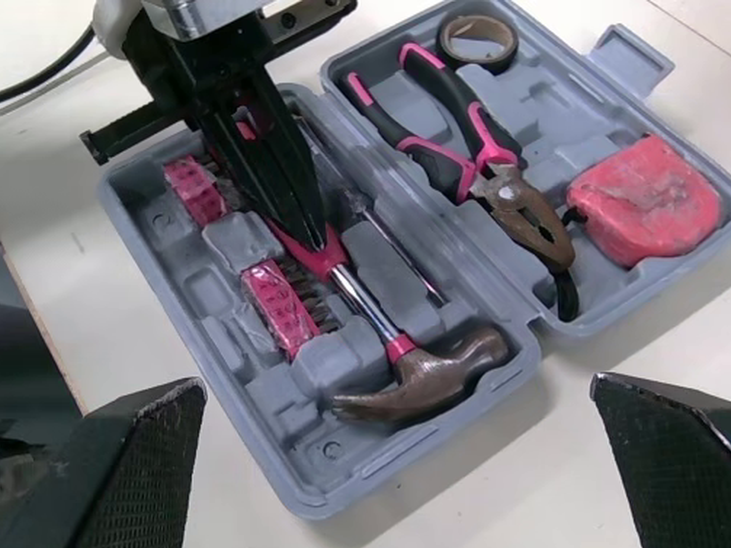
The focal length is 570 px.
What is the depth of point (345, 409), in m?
0.22
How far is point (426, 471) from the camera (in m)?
0.22
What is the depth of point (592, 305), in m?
0.24
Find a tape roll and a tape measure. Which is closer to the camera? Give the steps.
Tape roll: at (473, 37), depth ≈ 30.7 cm
Tape measure: at (640, 196), depth ≈ 24.4 cm
Compare the depths: 24.4 < 30.7
Closer to the camera: tape measure
